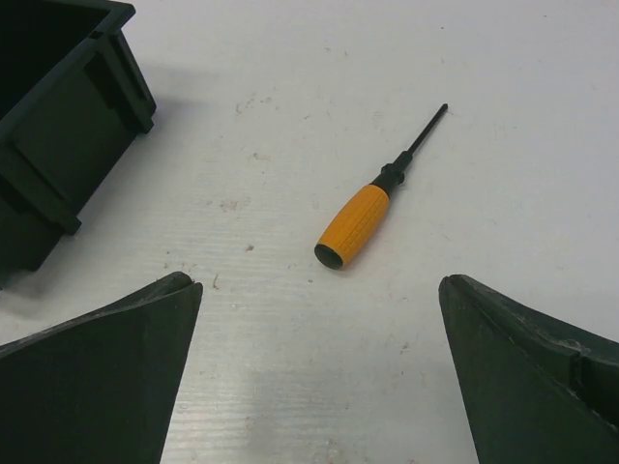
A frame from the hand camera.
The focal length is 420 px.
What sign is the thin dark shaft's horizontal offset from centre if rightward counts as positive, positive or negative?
Positive

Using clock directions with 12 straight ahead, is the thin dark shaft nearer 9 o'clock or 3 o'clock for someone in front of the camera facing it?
9 o'clock

